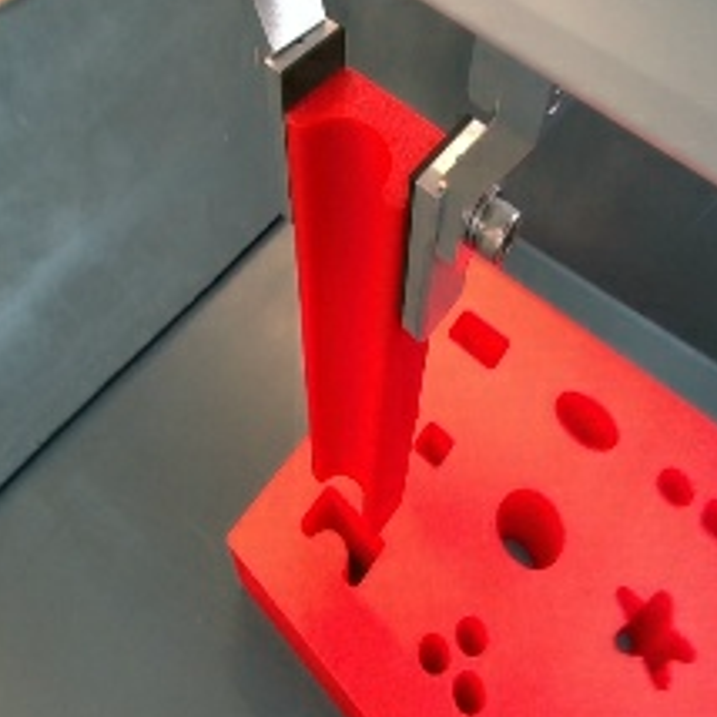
**Question:** Does the surface at <668, 132> or the surface at <524, 249> sit farther from the camera?
**Answer:** I'd go with the surface at <524, 249>.

**Question:** nearer the camera? the surface at <514, 142> or the surface at <644, 88>
**Answer:** Going with the surface at <644, 88>.

**Question:** Relative to the surface at <246, 708>, how far back does the surface at <98, 464> sit?
**Answer:** It's 2.7 inches deeper.

